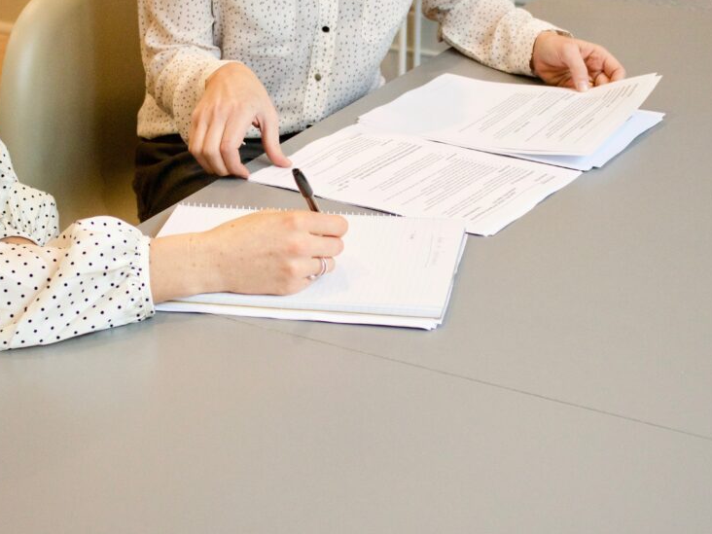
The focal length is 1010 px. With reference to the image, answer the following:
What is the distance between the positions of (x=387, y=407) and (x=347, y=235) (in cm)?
28

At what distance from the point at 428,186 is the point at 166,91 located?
0.43 m

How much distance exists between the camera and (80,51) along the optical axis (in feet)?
4.86

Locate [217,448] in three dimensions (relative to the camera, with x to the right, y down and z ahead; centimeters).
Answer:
(-10, 14, 76)

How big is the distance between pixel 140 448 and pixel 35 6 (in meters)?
0.87

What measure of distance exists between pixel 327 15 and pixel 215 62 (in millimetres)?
235

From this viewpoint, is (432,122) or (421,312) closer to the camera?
(421,312)

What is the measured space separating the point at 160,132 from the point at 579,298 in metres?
0.77

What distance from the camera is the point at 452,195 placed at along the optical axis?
3.75 ft

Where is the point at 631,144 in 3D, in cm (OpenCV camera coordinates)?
(34, -15, 128)

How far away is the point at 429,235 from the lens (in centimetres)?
104

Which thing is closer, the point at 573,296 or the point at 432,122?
the point at 573,296

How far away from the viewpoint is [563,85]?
147cm

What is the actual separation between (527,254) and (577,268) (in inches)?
2.1

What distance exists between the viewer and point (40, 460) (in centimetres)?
74

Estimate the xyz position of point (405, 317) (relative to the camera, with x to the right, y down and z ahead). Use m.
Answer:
(0.04, 0.05, 0.92)

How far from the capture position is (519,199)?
1135 mm

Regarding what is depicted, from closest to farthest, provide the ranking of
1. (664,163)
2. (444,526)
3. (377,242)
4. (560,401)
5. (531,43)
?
1. (444,526)
2. (560,401)
3. (377,242)
4. (664,163)
5. (531,43)

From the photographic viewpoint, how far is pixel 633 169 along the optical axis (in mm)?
1210

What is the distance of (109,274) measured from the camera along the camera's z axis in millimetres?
904

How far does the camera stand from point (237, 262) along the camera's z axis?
0.94 metres

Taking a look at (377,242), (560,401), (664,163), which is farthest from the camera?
(664,163)

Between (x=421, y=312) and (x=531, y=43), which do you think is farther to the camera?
(x=531, y=43)
